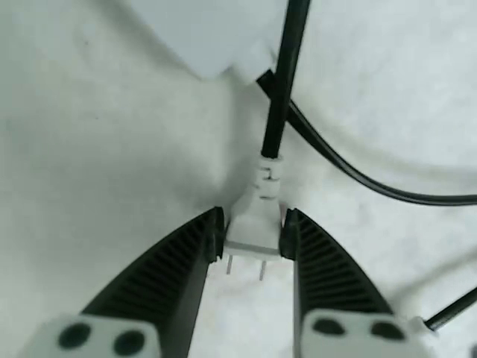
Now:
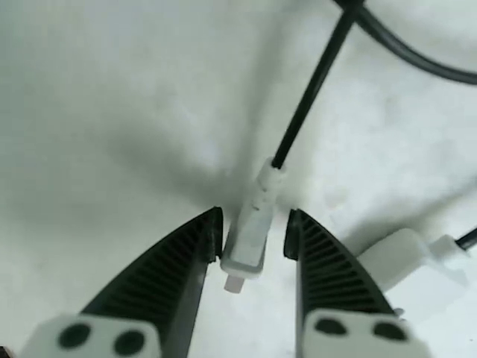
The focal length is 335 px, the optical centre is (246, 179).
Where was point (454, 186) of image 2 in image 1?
[421, 273]
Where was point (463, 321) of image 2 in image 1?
out of view
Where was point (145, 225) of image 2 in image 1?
hidden
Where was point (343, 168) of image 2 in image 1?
hidden
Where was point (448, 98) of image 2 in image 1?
[407, 205]
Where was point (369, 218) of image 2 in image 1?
hidden
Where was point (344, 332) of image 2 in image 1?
on the gripper
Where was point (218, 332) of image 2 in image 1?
out of view
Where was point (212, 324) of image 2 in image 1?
out of view
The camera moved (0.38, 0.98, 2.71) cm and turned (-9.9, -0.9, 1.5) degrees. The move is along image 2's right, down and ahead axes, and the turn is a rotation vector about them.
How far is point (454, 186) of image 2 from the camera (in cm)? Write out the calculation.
Match in image 1: (421, 273)
Lens distortion: small
Without the rotation = (421, 273) rotated by (9.9, 0.9, -1.5) degrees = (424, 209)
Shift in x = 424 - 454 = -30 px
Pixels from centre = 424 - 246 = 178 px
Depth = (focal length · move right - pixels from centre · move ahead) / shift = (335 · 0.38 - 178 · 2.71) / (-30) = (127.3 - 482.38) / (-30) = -355.08 / (-30) = 11.8 cm
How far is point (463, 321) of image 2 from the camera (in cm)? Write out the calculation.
Match in image 1: out of view, so can't triangulate
Depth ≈ 16.3 cm
